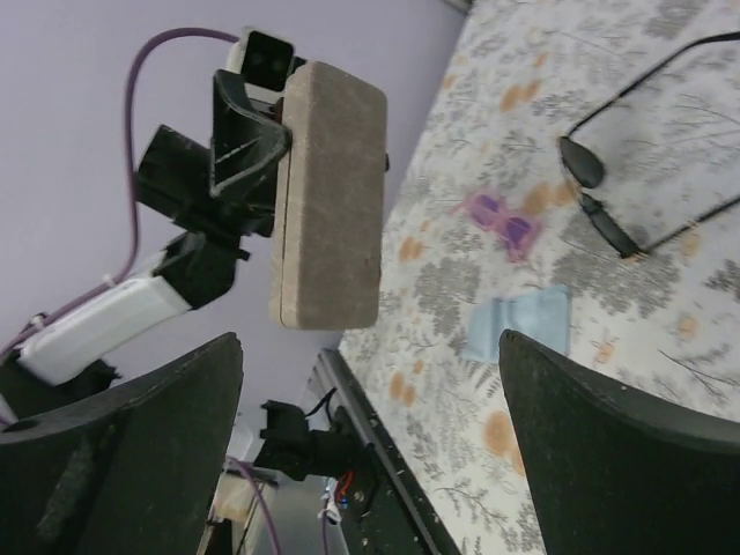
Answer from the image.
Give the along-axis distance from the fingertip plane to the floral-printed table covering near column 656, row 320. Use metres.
0.101
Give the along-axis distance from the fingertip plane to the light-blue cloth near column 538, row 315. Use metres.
0.166
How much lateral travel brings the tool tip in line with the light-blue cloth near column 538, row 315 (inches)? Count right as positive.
6.1
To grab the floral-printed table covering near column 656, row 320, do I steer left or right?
right
